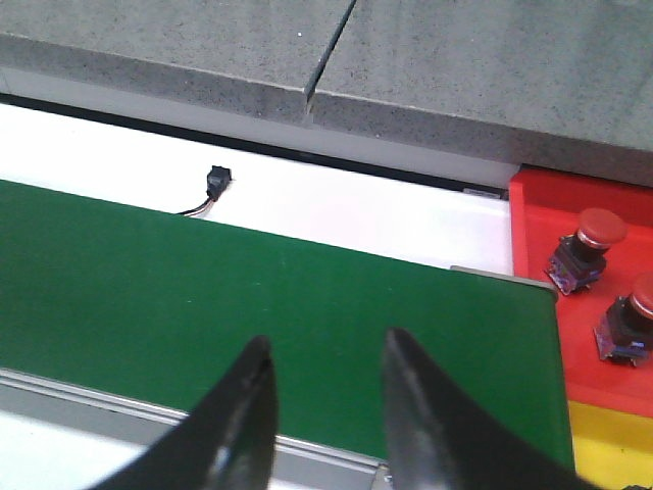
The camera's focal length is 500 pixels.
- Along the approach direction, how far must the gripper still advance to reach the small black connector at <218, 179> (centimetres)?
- 41.0 cm
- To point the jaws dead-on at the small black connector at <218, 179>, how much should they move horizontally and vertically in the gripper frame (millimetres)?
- left 115 mm / down 59 mm
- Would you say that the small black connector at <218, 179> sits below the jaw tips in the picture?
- no
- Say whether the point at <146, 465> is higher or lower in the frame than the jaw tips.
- lower
